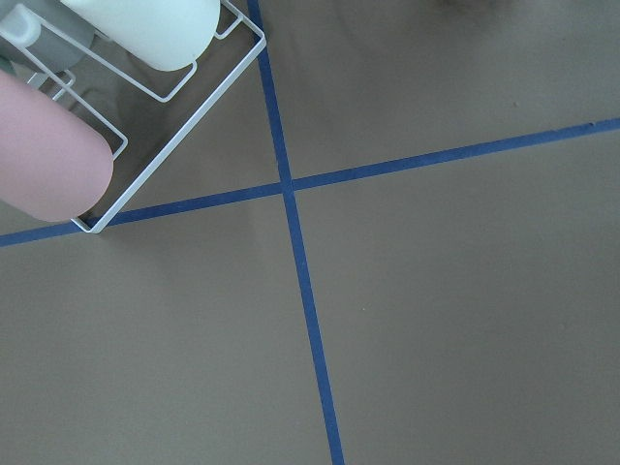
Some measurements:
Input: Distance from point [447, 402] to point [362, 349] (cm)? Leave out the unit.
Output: 8.3
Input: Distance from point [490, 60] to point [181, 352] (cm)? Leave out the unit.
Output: 36.6
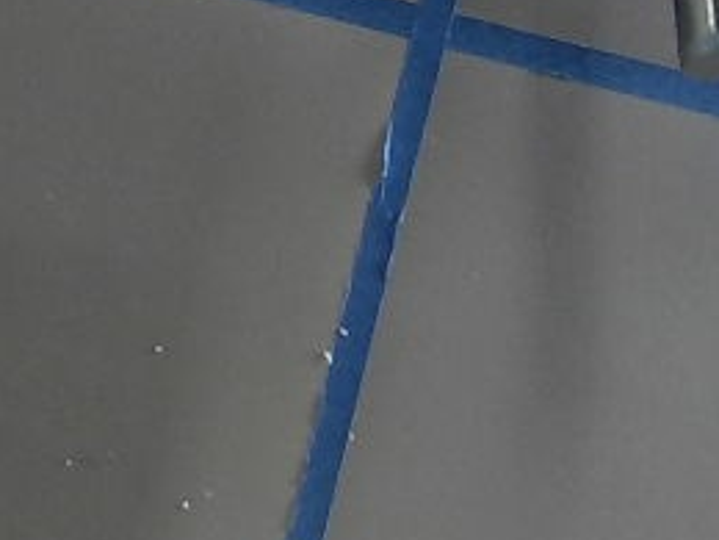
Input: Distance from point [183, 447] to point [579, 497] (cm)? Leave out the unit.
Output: 11.1
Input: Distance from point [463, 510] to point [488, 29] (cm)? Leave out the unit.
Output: 13.4
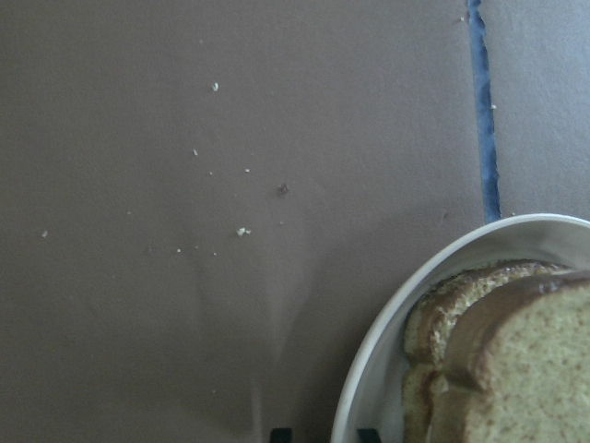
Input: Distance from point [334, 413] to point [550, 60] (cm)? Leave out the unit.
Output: 20.8
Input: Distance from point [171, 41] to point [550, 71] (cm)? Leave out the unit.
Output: 19.1
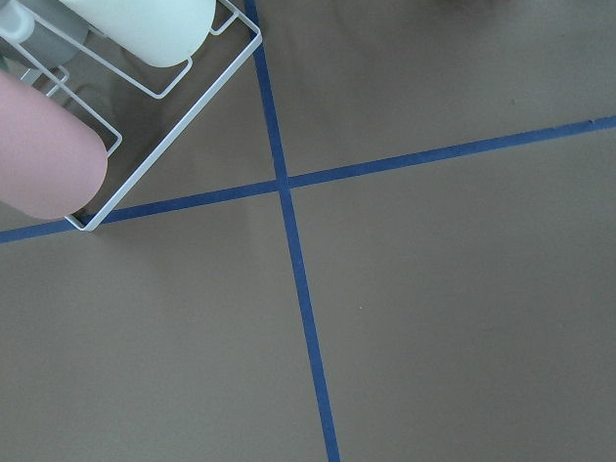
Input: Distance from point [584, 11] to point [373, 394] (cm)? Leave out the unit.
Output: 37.3
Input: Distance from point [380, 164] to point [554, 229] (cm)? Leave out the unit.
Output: 15.5
